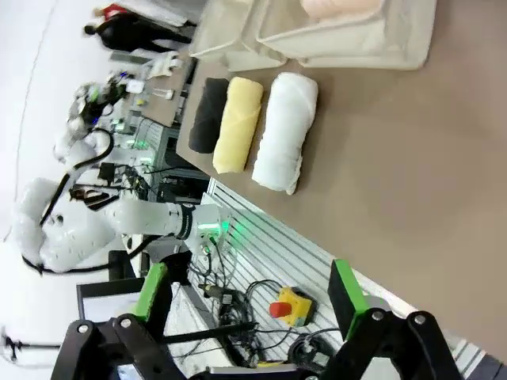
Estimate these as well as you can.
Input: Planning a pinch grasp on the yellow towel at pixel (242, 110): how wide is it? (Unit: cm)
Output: 7.8 cm.
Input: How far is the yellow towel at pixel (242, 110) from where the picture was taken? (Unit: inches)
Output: 24.4 in.
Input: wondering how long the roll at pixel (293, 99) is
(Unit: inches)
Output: 8.1 in.
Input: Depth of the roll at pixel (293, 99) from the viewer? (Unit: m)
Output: 0.470 m.
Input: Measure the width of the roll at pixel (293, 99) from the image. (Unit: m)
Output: 0.071 m.
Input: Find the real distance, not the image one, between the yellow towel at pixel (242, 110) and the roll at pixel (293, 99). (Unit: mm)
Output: 178 mm.
